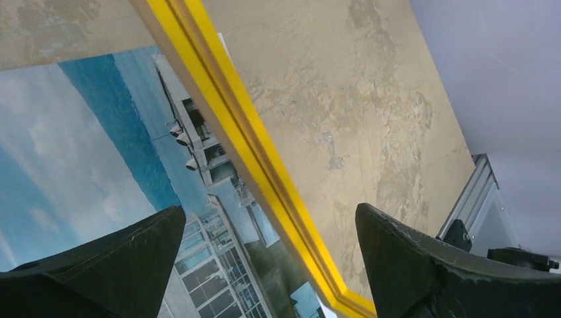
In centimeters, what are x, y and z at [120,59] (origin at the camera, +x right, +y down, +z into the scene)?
(-14.6, -9.0, 25.0)

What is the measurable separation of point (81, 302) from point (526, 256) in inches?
20.53

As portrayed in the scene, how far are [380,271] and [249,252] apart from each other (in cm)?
21.1

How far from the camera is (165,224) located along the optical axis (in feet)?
0.400

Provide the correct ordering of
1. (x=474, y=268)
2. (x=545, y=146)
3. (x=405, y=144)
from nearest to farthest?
(x=474, y=268) → (x=405, y=144) → (x=545, y=146)

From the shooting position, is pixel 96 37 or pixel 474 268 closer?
pixel 474 268

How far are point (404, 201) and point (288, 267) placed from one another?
0.249 meters

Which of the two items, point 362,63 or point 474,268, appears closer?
point 474,268

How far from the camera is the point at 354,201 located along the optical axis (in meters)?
0.405

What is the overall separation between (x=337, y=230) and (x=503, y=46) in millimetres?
452

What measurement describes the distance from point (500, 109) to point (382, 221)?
0.609 metres

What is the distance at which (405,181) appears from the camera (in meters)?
0.476

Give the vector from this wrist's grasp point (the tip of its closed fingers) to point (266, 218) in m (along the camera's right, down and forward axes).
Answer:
(-0.013, 0.038, 0.166)

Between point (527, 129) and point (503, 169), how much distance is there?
114 mm

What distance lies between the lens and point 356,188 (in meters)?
0.410

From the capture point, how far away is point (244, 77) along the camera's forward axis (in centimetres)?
32.2

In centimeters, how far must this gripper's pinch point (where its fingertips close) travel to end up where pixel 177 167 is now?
15.4

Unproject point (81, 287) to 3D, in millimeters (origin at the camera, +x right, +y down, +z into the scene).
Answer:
(-52, 32, 71)

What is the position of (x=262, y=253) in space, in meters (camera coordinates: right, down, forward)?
(-0.024, 0.100, 0.310)

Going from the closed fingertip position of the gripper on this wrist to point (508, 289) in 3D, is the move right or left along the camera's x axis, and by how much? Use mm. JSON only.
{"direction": "right", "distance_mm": 47}

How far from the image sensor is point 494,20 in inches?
19.18

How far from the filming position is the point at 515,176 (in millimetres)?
618

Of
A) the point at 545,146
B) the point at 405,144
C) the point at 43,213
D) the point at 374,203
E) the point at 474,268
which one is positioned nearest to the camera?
the point at 474,268

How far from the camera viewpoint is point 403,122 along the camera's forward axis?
0.487 m

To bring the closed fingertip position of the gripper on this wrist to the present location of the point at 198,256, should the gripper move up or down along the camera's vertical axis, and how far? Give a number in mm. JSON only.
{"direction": "down", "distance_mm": 66}

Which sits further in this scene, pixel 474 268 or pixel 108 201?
pixel 108 201

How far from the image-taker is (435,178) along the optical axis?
0.531m
